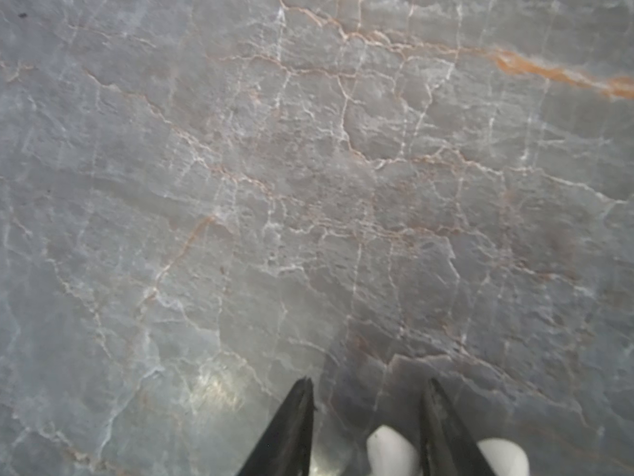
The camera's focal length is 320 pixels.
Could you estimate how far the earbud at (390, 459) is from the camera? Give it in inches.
3.9 inches
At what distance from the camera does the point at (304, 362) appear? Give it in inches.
4.3 inches
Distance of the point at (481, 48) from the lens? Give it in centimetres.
9.3 centimetres
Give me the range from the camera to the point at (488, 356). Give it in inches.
3.6 inches
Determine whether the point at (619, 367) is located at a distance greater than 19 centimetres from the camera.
Nope
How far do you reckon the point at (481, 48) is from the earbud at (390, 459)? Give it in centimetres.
12.2 centimetres
